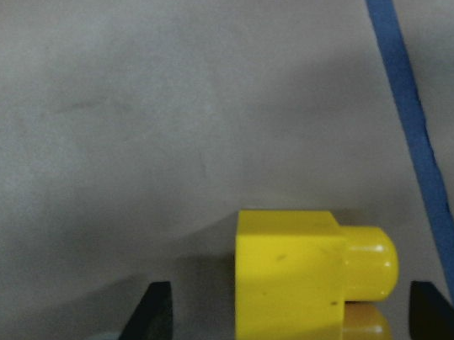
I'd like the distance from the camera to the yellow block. 13.2cm
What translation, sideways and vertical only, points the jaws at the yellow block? Right: 0.0cm, up: 1.5cm
